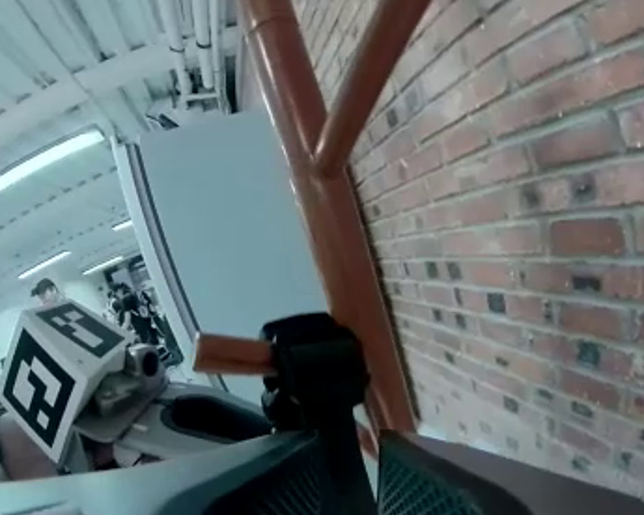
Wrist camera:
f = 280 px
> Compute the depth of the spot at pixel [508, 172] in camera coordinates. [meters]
Around 0.362 m
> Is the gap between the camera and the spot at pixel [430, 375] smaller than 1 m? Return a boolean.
True
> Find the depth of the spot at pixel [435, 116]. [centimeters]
Around 46.7 cm
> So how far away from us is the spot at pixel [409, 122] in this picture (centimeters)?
Around 53.8 cm
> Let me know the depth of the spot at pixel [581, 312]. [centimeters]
Around 29.2 cm
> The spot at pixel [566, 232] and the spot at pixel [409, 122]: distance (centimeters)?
Around 36.8 cm
